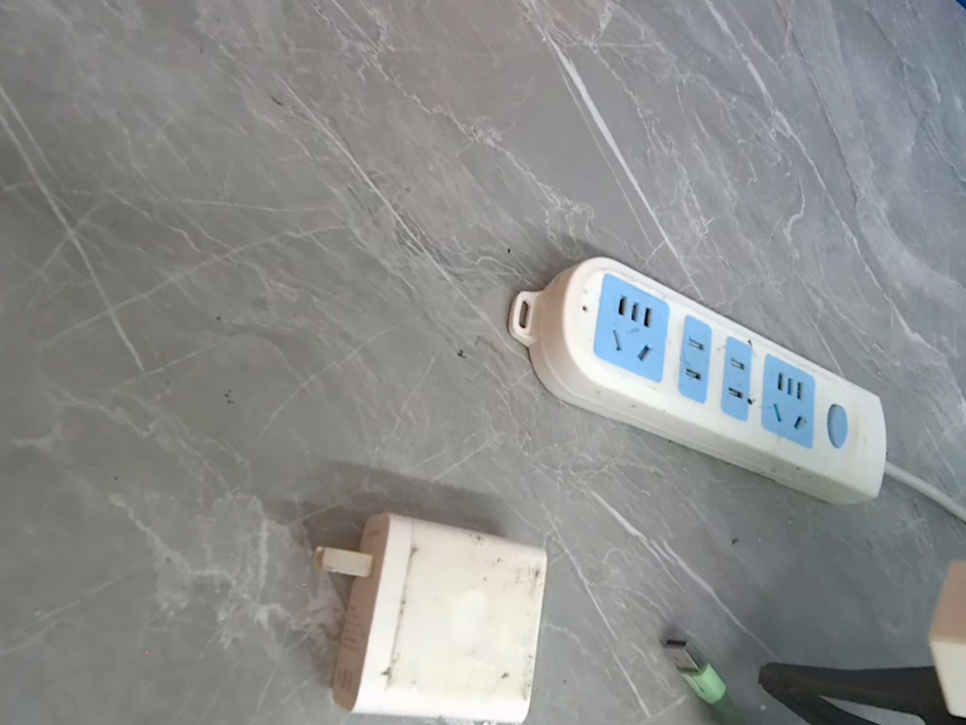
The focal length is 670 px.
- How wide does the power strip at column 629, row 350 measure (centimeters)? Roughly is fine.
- 6 centimeters
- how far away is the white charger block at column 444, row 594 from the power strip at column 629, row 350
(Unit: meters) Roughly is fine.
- Just about 0.11 meters.
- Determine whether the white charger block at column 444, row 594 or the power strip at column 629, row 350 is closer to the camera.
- Pretty sure it's the white charger block.
